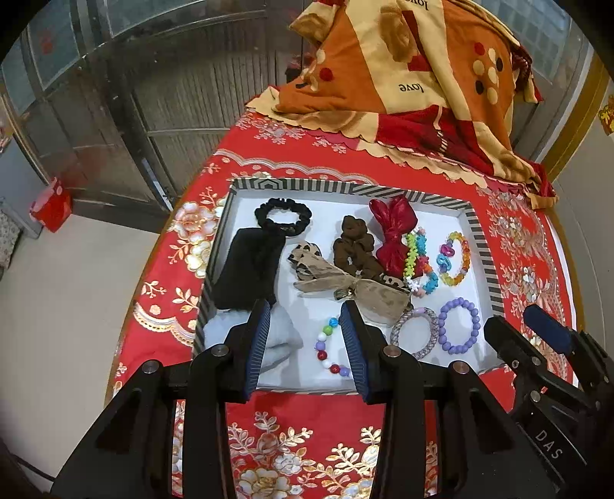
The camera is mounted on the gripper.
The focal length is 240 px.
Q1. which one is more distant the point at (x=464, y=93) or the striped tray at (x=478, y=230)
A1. The point at (x=464, y=93)

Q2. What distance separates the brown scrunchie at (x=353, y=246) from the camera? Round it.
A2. 25 cm

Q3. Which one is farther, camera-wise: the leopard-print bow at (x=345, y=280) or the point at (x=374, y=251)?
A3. The point at (x=374, y=251)

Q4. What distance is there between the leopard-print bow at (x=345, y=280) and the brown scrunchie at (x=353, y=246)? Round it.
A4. 5 cm

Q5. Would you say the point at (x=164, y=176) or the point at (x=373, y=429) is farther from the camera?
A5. The point at (x=164, y=176)

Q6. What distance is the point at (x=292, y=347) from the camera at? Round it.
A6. 20 cm

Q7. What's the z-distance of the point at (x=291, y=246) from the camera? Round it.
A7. 27 cm

